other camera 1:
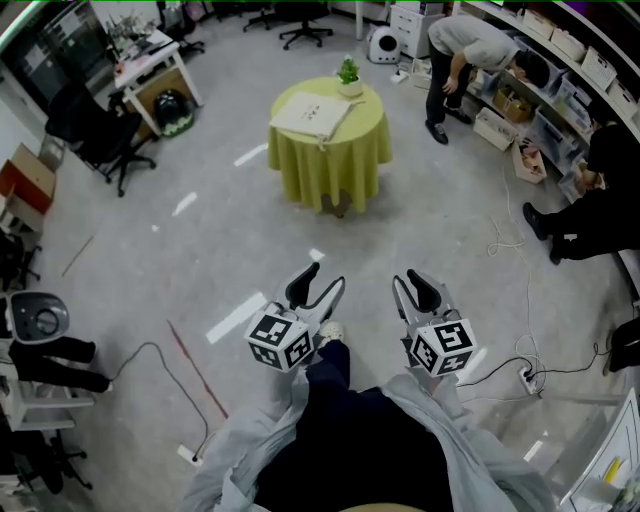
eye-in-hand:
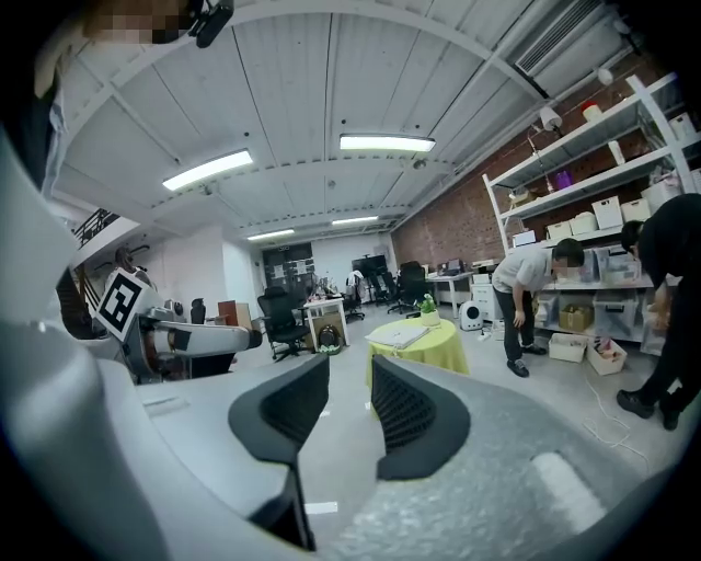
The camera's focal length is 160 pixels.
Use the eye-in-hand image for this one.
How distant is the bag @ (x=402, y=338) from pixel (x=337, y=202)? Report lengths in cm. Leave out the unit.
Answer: 368
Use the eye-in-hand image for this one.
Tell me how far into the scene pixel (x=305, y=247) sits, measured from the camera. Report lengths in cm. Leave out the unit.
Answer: 508
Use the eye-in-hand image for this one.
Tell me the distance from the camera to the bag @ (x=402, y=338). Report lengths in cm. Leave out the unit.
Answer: 79
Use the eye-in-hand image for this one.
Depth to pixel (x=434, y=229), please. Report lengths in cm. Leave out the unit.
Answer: 373
